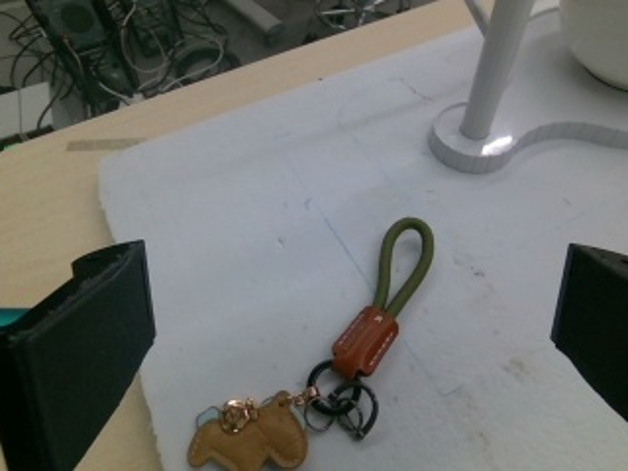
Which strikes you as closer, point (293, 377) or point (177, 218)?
point (293, 377)

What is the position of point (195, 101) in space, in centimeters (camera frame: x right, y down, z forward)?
(-10.8, -12.2, 38.5)

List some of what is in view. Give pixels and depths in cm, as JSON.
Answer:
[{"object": "white stand", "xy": [499, 59], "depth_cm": 24.7}, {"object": "white mat", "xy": [503, 285], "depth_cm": 24.7}, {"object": "keychain", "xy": [356, 354], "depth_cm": 21.5}]

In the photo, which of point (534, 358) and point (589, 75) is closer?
point (534, 358)

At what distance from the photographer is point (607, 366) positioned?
8.1 centimetres

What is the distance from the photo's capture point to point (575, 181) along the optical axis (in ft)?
0.941

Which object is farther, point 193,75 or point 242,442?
point 193,75

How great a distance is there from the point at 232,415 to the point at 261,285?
7.5 cm

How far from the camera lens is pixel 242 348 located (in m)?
0.235

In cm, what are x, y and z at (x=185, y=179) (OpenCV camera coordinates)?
(-9.3, -4.1, 30.8)

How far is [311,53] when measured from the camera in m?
0.413

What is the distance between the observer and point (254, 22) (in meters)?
1.499

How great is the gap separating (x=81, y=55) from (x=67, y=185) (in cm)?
117.3

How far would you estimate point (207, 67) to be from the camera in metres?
1.413

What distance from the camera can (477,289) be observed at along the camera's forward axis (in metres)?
0.246

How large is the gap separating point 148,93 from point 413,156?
126.9 centimetres

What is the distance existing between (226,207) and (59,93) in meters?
1.284

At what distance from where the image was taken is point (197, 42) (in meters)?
1.496
